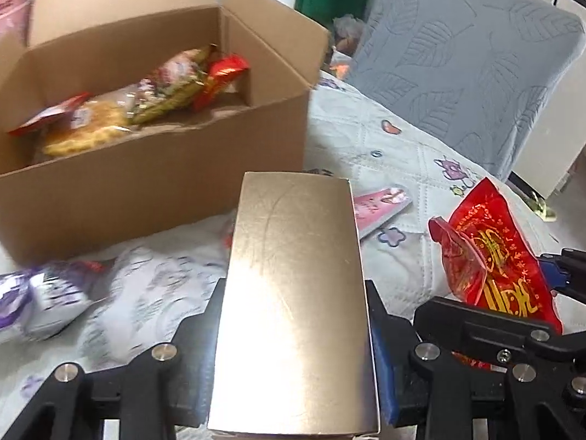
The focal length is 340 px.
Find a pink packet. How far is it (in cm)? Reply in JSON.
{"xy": [379, 207], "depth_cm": 25.5}
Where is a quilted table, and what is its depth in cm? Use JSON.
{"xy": [403, 136], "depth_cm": 32.9}
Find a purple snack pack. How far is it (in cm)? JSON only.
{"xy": [25, 306], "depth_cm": 14.1}
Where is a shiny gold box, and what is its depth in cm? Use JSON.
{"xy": [296, 300], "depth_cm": 9.6}
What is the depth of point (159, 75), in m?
0.30
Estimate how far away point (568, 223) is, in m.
1.29
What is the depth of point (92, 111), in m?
0.27
